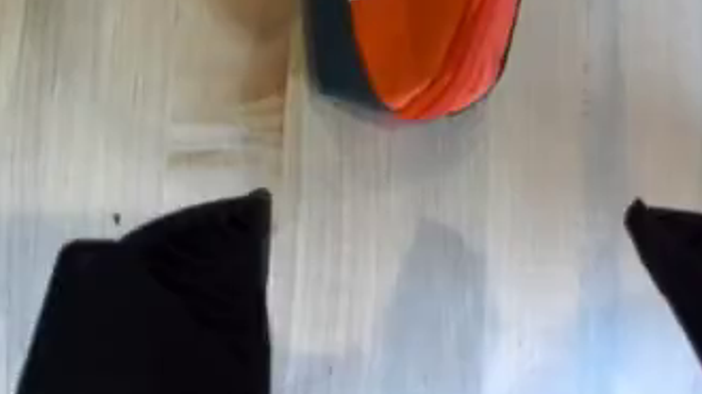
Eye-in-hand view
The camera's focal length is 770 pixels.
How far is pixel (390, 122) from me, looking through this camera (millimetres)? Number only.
335
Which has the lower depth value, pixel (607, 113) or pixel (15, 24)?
pixel (15, 24)
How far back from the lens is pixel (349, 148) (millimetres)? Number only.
328
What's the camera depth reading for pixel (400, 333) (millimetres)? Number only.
328
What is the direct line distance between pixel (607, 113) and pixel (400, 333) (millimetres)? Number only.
142
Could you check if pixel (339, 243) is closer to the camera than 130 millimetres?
no
